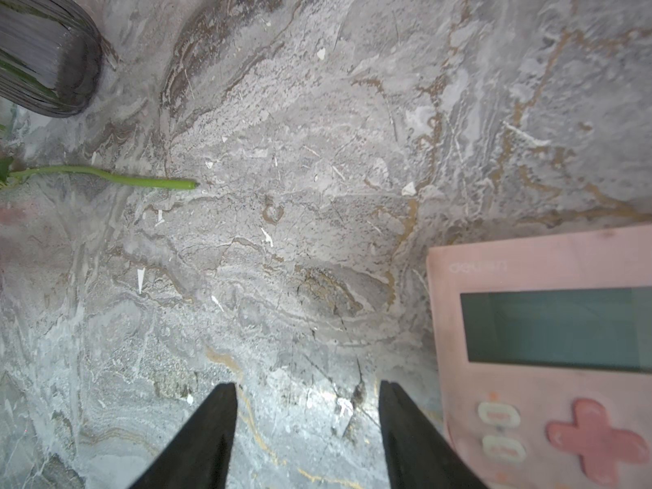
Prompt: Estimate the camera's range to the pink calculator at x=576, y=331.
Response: Approx. 0.092 m.

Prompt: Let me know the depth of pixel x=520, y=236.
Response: Approx. 0.113 m.

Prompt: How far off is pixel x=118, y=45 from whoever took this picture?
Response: Approx. 0.243 m.

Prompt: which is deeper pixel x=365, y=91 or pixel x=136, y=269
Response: Pixel x=136, y=269.

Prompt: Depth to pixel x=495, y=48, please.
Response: Approx. 0.118 m.

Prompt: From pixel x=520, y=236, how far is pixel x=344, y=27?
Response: Approx. 0.130 m.

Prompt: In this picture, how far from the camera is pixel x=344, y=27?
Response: Approx. 0.147 m.

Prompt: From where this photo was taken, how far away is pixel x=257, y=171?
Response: Approx. 0.168 m.

